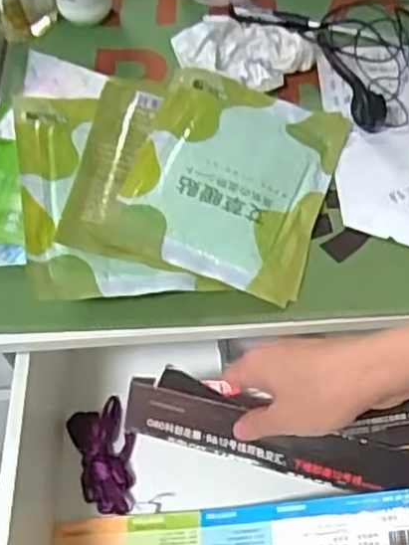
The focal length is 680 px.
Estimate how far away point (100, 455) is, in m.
0.47
